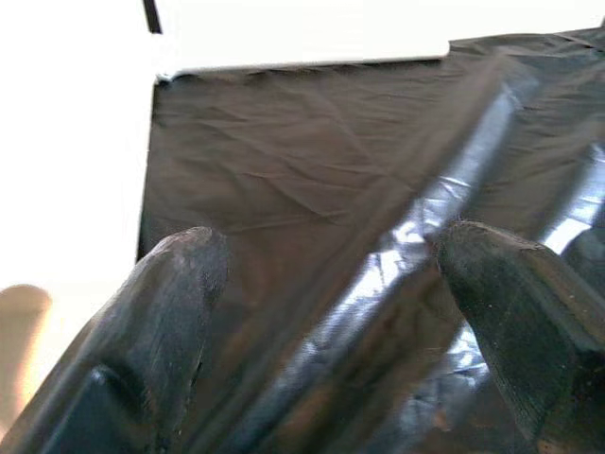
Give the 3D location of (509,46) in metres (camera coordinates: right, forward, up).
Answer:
(0.242, 0.457, 0.214)

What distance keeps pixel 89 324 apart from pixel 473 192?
0.26 meters

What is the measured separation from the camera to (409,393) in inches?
7.27

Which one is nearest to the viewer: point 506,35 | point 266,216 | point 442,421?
point 442,421

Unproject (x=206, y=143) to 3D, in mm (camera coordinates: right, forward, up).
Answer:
(-83, 312, 67)

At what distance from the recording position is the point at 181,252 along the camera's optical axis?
78mm

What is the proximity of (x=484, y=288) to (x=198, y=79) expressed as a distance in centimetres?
37.3

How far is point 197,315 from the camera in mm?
77

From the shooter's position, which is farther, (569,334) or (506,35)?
(506,35)

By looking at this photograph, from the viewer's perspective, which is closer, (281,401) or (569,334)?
(569,334)

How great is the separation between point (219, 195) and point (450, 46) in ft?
1.21

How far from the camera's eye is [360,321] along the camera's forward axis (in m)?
0.20

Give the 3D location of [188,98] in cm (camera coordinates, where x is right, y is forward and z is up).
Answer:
(-11.3, 36.1, 12.0)

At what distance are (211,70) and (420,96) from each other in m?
0.21

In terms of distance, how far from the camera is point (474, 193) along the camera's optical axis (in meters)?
0.27

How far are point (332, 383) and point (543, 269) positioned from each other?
0.14 meters

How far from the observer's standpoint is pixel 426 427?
0.17 m

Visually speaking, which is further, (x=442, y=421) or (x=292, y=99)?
(x=292, y=99)

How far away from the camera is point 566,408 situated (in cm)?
6.0

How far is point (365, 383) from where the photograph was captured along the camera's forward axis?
189 millimetres

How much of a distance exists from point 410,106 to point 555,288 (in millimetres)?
322

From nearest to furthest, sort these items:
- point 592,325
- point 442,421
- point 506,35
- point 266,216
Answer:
point 592,325 → point 442,421 → point 266,216 → point 506,35

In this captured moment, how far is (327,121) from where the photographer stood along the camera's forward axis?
0.33m
